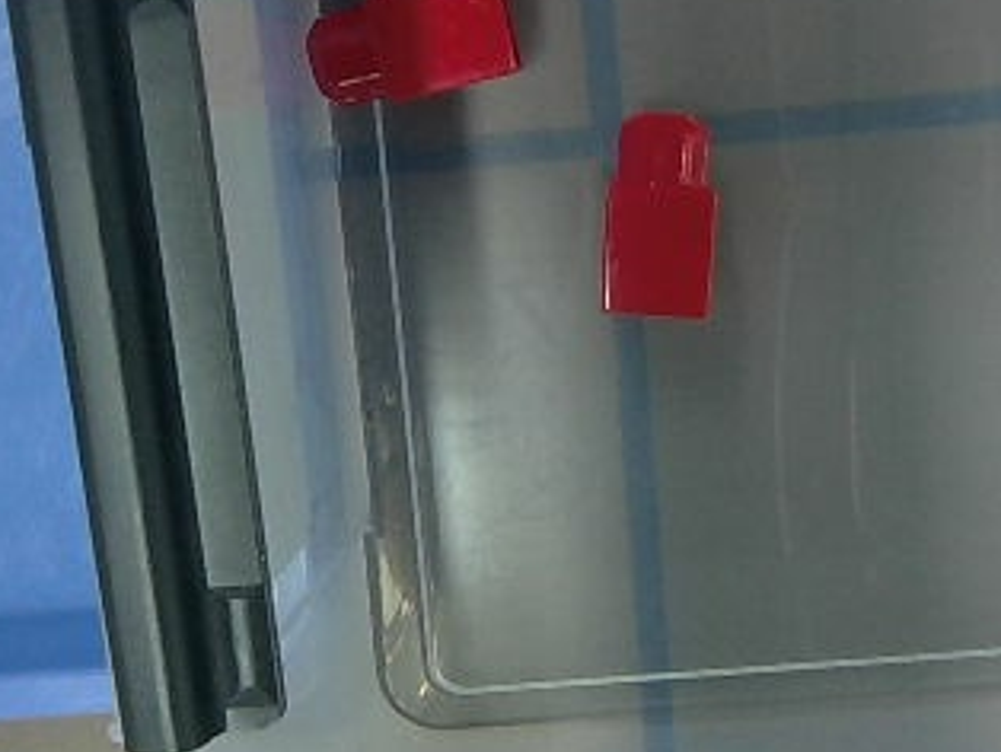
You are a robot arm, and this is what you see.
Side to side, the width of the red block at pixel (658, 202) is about 3.1 cm.
